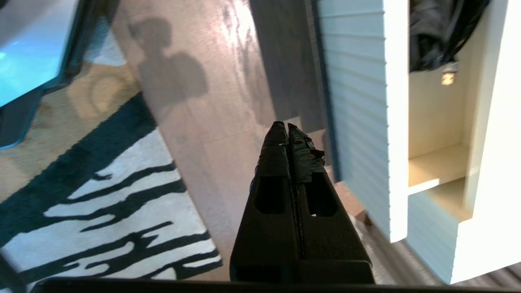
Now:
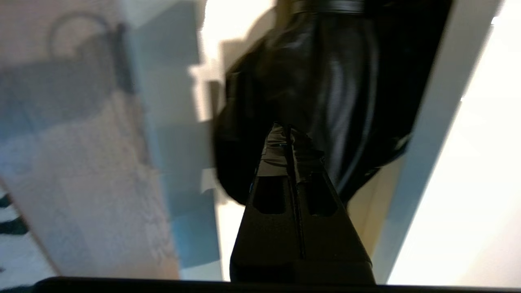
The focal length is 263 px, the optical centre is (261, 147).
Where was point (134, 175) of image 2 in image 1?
[253, 135]
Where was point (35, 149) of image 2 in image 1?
[189, 122]
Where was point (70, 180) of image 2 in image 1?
[211, 144]
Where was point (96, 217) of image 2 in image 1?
[229, 175]
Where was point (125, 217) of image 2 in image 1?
[250, 173]
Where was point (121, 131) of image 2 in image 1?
[243, 99]
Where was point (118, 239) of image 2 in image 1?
[245, 193]
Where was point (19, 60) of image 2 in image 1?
[179, 56]
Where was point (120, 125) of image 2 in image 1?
[242, 94]
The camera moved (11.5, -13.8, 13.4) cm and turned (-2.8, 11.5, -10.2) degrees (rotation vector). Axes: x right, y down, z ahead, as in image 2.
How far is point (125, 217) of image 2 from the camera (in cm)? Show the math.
Match in image 1: (250, 173)
Lens distortion: small
With the camera's turn undone = (250, 173) rotated by (2.8, -11.5, 10.2) degrees = (193, 153)
Parallax in x = 193 - 125 = 68 px
Pixels from centre = 193 - 261 = -68 px
Depth = (focal length · move right - pixels from centre · move ahead) / parallax = (263 · 11.5 - (-68) · 13.4) / 68 = (3024.5 - (-911.2)) / 68 = 3935.7 / 68 = 57.9 cm
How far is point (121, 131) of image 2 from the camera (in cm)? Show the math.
Match in image 1: (243, 99)
Lens distortion: small
With the camera's turn undone = (243, 99) rotated by (2.8, -11.5, 10.2) degrees = (199, 77)
Parallax in x = 199 - 121 = 78 px
Pixels from centre = 199 - 261 = -62 px
Depth = (focal length · move right - pixels from centre · move ahead) / parallax = (263 · 11.5 - (-62) · 13.4) / 78 = (3024.5 - (-830.8)) / 78 = 3855.3 / 78 = 49.4 cm
